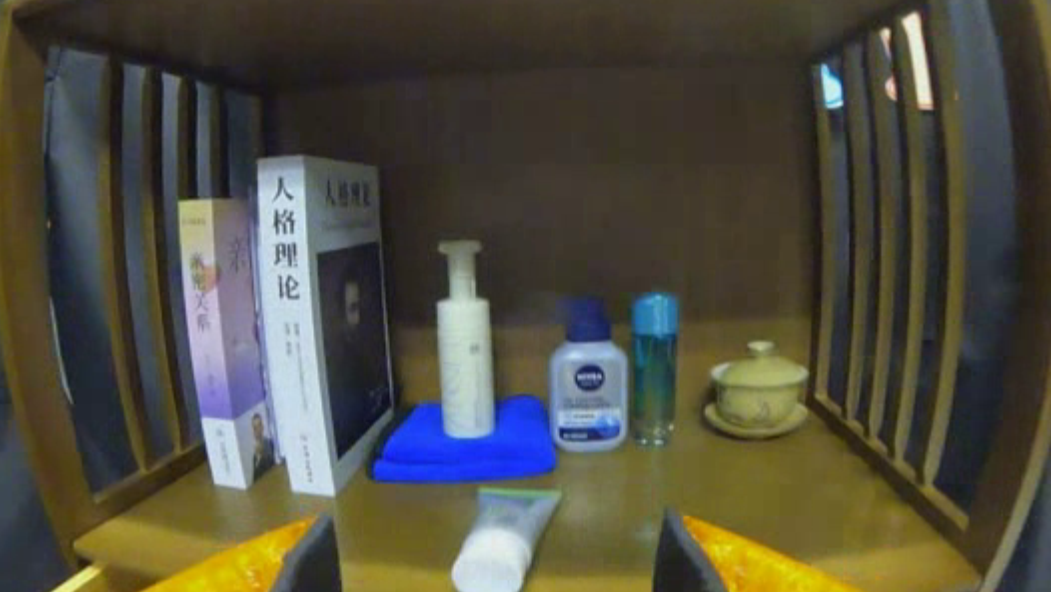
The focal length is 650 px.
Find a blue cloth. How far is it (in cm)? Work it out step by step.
Position in the image: (424, 457)
Edges: (380, 449), (549, 434)
Size in the image = √((549 - 380)² + (449 - 434)²) = 170 px
Actual size ≈ 12.9 cm
Distance = focal length · actual size / size in the image = 650 · 12.9 / 170 = 49.3 cm
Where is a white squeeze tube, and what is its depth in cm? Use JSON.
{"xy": [514, 511], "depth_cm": 36.4}
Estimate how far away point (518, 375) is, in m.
0.61
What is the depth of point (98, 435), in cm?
82.1
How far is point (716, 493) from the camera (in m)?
0.40
